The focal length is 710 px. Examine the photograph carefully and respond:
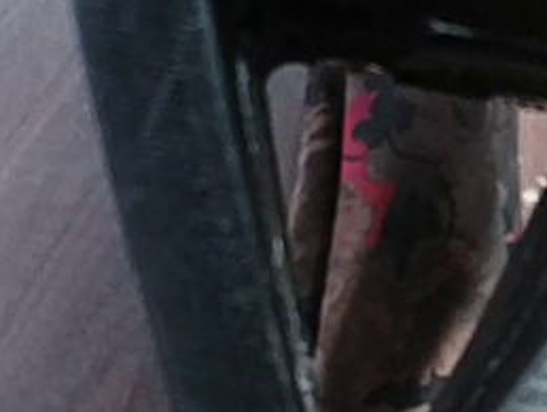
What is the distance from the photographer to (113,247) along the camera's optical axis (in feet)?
0.487

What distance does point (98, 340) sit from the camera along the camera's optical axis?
0.134 meters

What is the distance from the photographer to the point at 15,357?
0.440 ft

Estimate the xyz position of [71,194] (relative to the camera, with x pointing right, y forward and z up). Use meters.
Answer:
(-0.047, 0.160, 0.003)

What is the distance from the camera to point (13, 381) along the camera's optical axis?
13.1 cm

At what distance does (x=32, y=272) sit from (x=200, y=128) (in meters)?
0.112

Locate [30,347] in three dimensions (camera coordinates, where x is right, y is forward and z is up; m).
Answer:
(-0.049, 0.135, -0.027)

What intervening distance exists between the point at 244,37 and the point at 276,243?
15mm

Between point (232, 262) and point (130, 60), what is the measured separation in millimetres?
15

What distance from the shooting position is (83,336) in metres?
0.135

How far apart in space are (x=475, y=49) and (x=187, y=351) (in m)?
0.034

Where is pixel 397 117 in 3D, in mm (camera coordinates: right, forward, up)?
(19, 107, 13)

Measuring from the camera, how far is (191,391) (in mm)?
52

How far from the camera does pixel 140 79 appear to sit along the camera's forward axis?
1.84 inches

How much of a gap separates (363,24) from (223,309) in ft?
0.084

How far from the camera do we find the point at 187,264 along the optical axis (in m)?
0.049

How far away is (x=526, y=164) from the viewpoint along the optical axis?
143 millimetres
